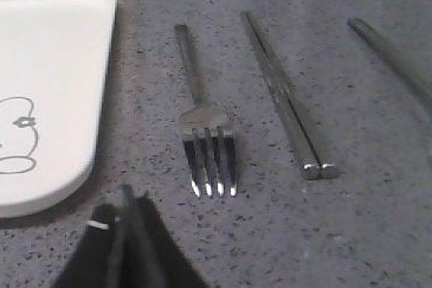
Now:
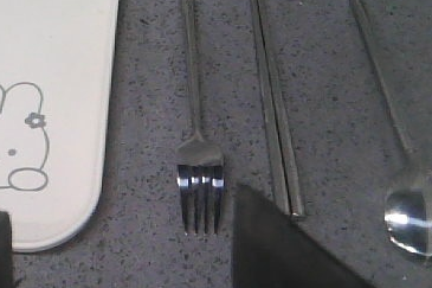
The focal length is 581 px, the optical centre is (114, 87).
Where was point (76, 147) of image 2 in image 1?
[68, 137]
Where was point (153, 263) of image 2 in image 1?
hidden
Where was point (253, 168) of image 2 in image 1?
[271, 141]
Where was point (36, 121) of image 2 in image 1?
[25, 122]
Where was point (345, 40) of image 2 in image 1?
[350, 47]
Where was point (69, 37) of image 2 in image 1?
[63, 65]
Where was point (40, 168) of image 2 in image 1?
[28, 155]
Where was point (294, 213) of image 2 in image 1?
[324, 165]
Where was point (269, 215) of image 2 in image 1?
on the gripper
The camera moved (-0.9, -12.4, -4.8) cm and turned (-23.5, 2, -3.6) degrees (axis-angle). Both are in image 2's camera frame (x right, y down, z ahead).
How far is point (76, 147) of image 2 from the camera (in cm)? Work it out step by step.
In image 1: (68, 137)
Lens distortion: small
Corrected for the turn = (68, 137) rotated by (23.5, -2, 3.6) degrees = (49, -112)
Disparity in y = -112 - 147 = -259 px
Pixels from centre = -112 - 87 = -199 px
Depth = (focal length * move down - pixels from centre * move ahead) / disparity = (581 * (-12.4) - (-199) * (-4.8)) / (-259) = (-7204.4 - 955.2) / (-259) = -8159.6 / (-259) = 31.5 cm
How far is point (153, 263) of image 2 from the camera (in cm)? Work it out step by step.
In image 1: hidden, so can't triangulate
Depth: about 27.7 cm
